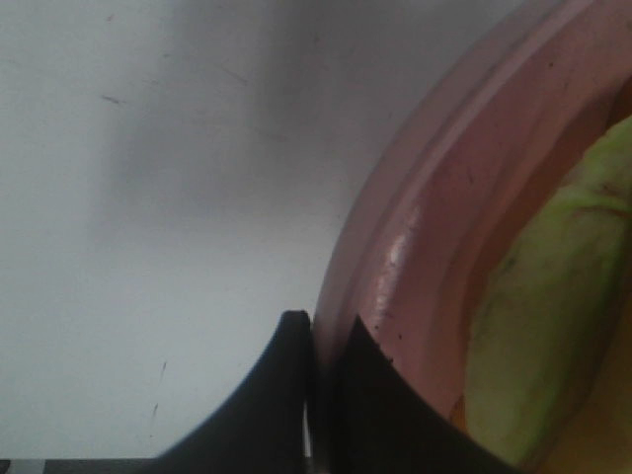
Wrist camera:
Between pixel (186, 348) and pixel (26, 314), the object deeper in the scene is pixel (186, 348).
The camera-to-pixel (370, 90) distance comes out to 197mm.
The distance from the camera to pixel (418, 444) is 66mm.
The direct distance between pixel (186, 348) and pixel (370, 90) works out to 136mm.
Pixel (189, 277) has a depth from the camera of 205mm.
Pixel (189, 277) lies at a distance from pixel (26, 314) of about 61mm.
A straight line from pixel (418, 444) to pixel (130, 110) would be 148mm long.
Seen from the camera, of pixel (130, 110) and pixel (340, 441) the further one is pixel (130, 110).
